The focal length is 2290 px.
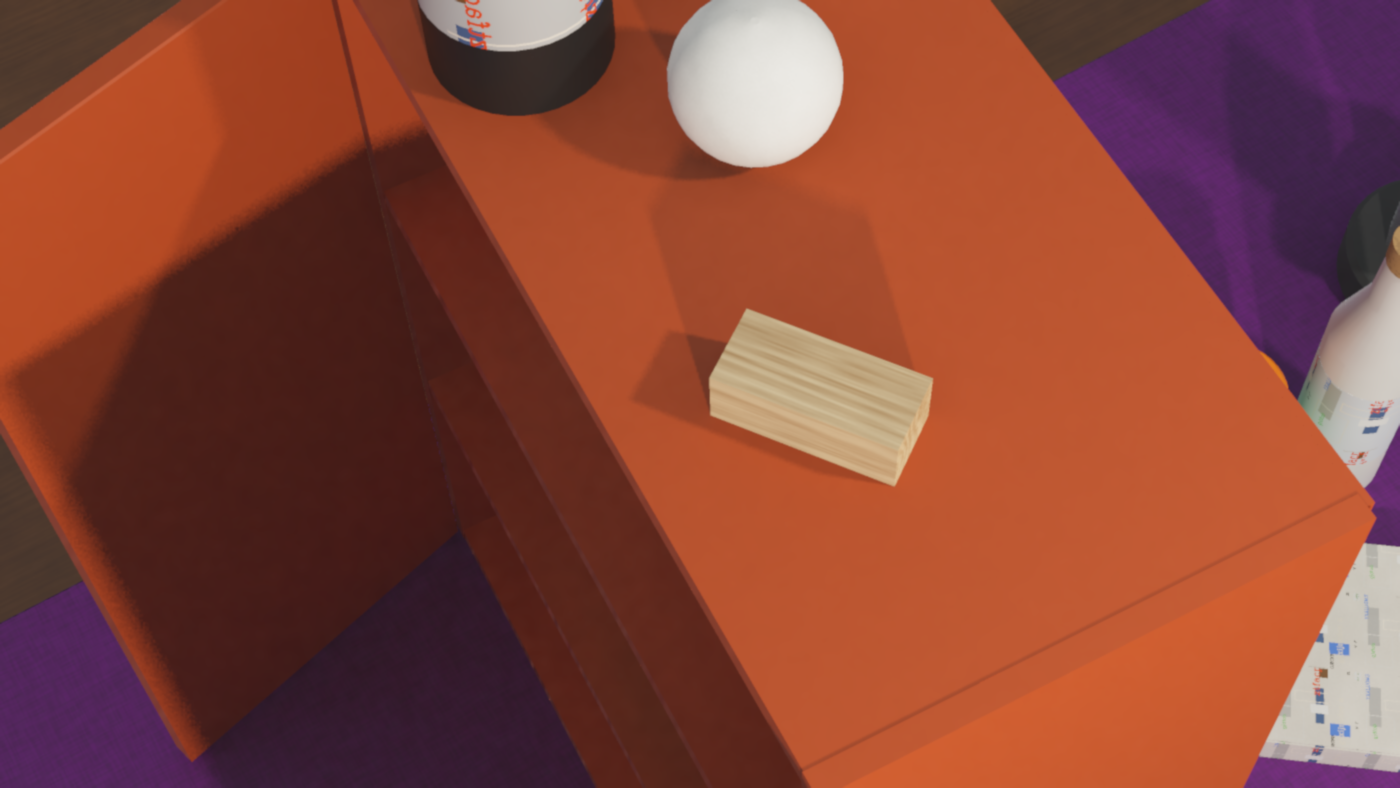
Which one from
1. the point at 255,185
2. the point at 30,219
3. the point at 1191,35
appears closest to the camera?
the point at 30,219

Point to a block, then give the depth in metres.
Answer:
[820, 396], 0.805 metres

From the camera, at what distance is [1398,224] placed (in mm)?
1445

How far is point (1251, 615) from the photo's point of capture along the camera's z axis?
825 mm

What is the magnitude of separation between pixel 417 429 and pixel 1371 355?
53.9 cm

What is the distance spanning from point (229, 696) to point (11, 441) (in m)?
0.34

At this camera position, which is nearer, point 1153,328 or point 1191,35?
point 1153,328

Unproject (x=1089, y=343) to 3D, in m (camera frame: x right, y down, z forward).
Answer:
(0.143, -0.019, 0.845)

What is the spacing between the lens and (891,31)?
923 mm

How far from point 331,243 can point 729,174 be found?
0.957ft

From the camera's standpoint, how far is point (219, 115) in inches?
38.69

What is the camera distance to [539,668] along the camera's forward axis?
1357 mm

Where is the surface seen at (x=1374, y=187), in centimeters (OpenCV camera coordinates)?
(45.2, -13.8, 153.7)

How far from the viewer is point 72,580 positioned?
217.3 centimetres

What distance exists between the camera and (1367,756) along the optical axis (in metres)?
1.31

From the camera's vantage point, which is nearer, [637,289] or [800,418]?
[800,418]

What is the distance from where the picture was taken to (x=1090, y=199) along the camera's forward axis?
0.88 metres

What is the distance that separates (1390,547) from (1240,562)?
24.40 inches
